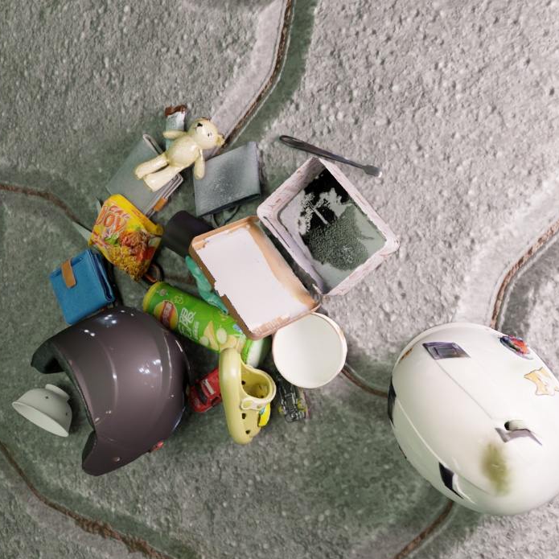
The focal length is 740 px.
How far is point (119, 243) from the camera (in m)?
1.31
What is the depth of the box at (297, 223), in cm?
107.8
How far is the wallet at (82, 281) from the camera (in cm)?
133.7
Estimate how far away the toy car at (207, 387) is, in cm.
121.2
